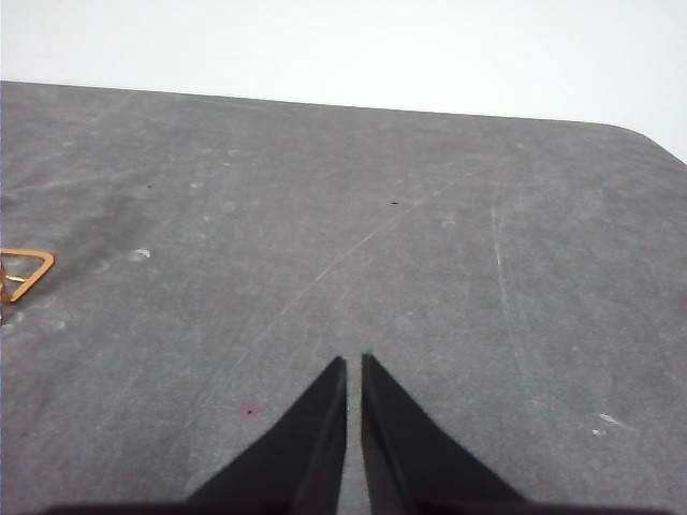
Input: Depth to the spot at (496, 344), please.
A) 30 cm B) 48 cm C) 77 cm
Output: A) 30 cm
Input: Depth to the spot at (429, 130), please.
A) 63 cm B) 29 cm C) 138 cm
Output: A) 63 cm
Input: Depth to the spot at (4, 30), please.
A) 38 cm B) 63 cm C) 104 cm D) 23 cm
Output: B) 63 cm
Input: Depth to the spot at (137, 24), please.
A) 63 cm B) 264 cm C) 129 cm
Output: A) 63 cm
